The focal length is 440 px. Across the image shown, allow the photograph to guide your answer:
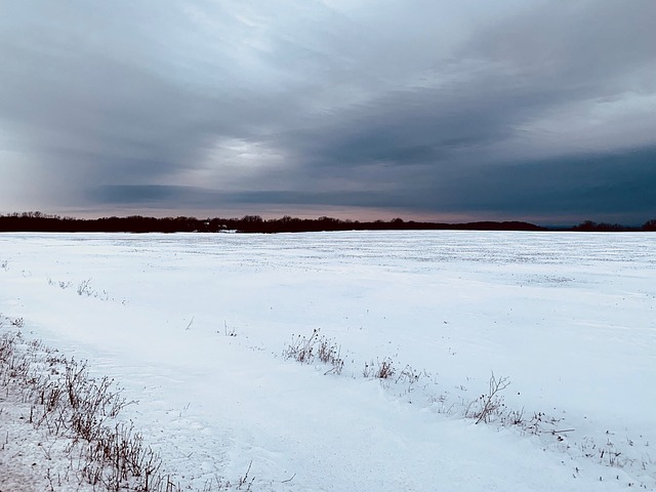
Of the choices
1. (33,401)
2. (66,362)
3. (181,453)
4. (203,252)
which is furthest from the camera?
(203,252)

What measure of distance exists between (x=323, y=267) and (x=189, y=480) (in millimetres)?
29552

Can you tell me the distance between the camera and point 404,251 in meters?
51.8

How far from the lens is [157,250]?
49.3 m

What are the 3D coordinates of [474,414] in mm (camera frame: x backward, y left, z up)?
(-8922, -2942, -3396)

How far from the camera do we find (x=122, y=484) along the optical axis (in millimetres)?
5055

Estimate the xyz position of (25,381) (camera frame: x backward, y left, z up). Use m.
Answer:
(-7.95, 5.44, -2.44)

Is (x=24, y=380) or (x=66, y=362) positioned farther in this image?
(x=66, y=362)

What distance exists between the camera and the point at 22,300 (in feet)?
58.9

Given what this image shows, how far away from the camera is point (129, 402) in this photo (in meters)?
7.80

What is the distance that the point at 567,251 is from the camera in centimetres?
5066

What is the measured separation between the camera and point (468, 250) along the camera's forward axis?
5219 centimetres

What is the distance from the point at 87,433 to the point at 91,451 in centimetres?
68

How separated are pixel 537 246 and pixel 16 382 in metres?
61.9

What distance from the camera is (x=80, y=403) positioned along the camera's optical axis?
7316mm

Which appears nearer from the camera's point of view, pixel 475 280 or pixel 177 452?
pixel 177 452

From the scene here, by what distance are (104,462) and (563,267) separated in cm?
3673

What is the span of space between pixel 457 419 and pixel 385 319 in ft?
32.2

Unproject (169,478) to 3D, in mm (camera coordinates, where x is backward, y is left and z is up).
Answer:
(-5414, 1936, -2838)

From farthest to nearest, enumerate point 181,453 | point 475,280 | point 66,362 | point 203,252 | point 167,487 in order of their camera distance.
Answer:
point 203,252, point 475,280, point 66,362, point 181,453, point 167,487

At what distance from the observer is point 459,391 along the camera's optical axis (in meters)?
10.6

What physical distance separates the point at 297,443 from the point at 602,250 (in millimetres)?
54975

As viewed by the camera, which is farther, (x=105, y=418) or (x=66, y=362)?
(x=66, y=362)
